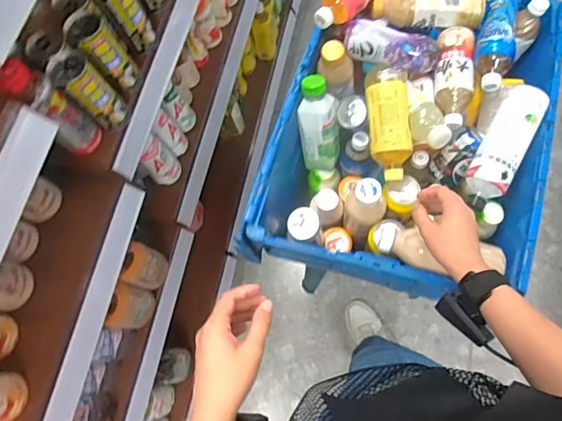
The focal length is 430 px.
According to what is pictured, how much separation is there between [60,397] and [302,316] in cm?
75.5

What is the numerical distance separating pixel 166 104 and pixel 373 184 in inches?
19.29

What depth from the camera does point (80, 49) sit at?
1.987 ft

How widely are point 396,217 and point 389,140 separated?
149mm

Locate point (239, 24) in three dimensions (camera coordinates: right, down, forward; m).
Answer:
(-0.108, -0.493, 1.119)

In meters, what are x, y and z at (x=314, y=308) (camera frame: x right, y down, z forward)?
(0.103, 0.294, 1.298)

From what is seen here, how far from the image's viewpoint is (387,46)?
2.317ft

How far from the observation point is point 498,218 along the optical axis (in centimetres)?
64.4

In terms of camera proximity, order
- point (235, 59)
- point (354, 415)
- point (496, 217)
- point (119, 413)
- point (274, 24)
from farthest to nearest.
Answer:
point (274, 24)
point (235, 59)
point (119, 413)
point (496, 217)
point (354, 415)

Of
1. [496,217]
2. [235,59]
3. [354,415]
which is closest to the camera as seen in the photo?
[354,415]

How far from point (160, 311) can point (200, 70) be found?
563 mm

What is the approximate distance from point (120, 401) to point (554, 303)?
3.795 ft

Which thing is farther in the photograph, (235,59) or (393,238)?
(235,59)

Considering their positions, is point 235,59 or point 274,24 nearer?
point 235,59

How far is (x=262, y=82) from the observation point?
53.58 inches

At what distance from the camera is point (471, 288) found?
458 mm

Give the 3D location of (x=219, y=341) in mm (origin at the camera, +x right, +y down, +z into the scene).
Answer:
(-58, 125, 422)

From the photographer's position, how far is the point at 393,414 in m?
0.39

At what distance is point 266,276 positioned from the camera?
135.5cm

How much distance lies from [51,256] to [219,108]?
523 millimetres

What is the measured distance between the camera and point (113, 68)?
2.132ft

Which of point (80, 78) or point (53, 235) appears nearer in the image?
point (80, 78)

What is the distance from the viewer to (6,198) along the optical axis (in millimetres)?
476
